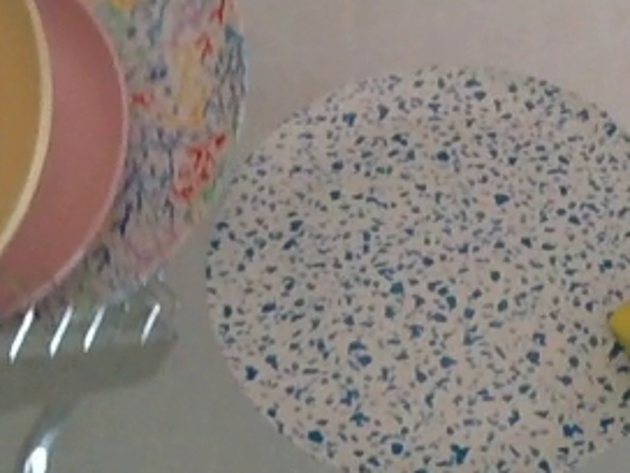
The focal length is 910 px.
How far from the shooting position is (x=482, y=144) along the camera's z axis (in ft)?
1.65

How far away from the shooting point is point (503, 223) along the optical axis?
1.564 feet

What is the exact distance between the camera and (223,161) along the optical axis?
0.46 m

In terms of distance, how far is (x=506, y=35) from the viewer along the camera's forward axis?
69.4 cm

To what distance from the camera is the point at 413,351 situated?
0.45 m

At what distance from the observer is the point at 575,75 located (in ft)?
2.22

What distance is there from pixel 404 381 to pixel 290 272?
0.281ft

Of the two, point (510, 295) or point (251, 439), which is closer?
point (510, 295)

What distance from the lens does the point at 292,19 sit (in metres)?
0.75

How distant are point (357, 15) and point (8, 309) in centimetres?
41.2

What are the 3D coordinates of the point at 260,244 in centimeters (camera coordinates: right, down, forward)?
(-2.9, 0.4, 48.9)

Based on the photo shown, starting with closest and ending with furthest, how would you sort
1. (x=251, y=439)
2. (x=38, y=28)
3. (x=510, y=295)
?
(x=38, y=28), (x=510, y=295), (x=251, y=439)

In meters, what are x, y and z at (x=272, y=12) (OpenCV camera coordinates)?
(-0.034, -0.184, 0.751)

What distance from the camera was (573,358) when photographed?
435 millimetres

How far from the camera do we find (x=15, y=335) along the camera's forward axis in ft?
1.32

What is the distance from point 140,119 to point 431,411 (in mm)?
212

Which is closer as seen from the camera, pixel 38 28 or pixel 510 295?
pixel 38 28

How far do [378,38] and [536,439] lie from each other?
40.2cm

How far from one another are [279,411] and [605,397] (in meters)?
0.15

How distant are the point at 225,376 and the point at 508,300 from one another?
35.8cm

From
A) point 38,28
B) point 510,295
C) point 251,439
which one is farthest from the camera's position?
point 251,439

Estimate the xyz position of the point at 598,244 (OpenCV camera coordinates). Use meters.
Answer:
(0.147, 0.004, 0.464)
